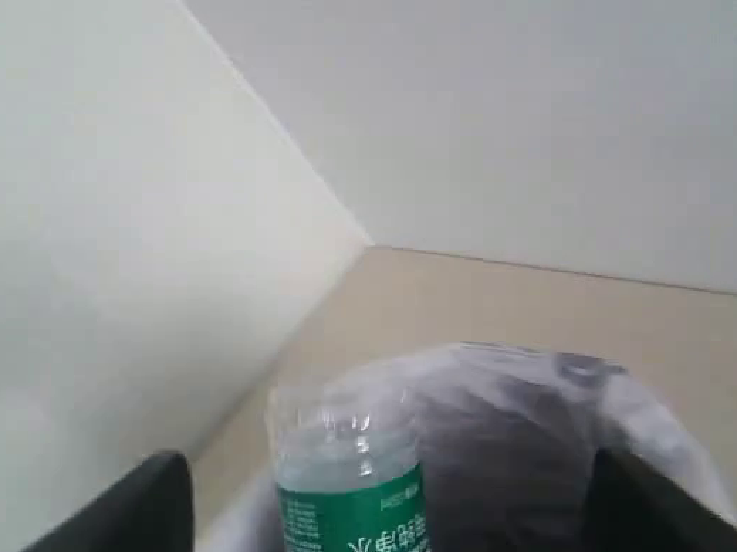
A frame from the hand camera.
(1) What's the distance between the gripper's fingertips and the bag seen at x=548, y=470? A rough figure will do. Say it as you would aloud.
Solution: twenty-five centimetres
